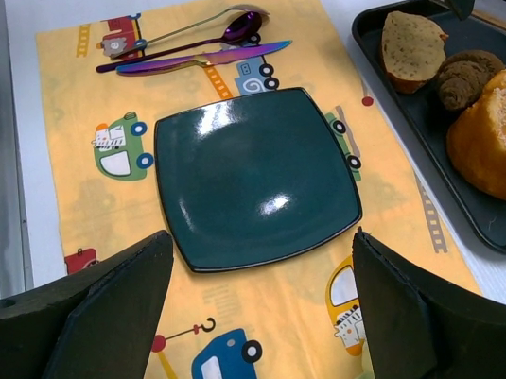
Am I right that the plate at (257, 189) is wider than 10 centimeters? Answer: yes
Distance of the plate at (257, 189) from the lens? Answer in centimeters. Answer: 36.0 centimeters
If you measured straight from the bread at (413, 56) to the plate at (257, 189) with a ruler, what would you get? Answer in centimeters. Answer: 25.3 centimeters
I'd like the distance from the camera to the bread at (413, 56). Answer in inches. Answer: 17.2 inches
